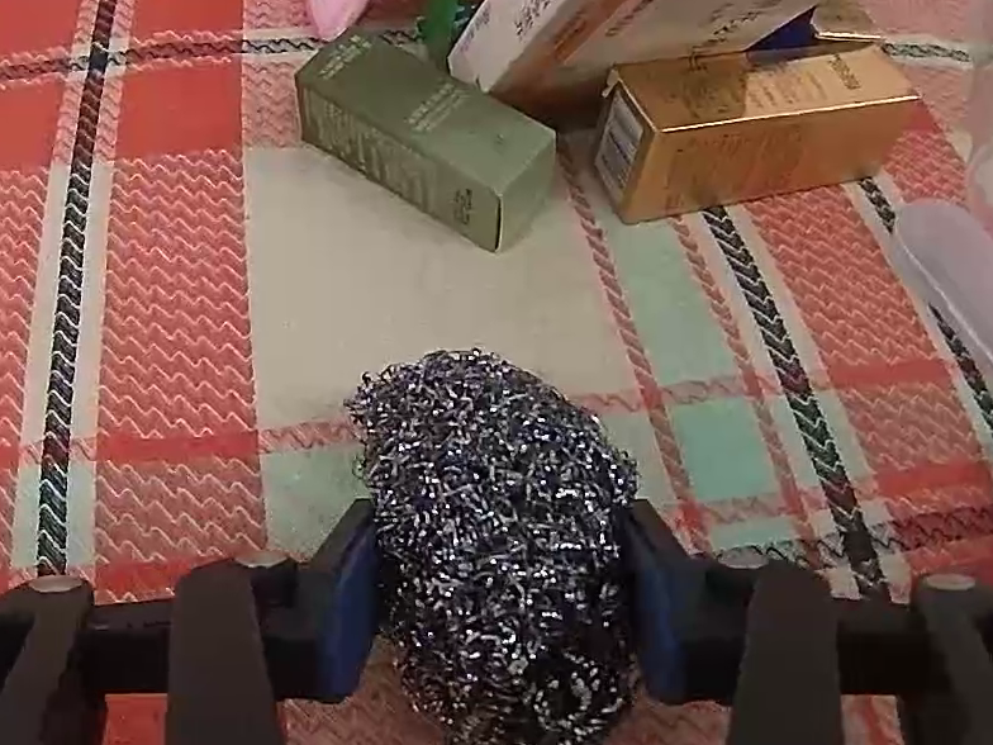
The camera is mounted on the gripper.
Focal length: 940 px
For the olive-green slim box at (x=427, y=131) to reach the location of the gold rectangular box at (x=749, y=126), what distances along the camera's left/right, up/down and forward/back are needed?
Right by 7.3 cm; up by 0.3 cm; forward by 0.4 cm.
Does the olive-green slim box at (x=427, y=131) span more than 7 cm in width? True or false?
False.
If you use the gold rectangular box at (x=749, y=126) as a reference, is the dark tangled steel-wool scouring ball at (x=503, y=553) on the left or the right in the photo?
Left.
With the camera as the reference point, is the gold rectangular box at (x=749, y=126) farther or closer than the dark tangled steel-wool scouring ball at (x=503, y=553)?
Farther.
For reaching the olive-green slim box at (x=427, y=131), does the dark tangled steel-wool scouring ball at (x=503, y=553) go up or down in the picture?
Up.
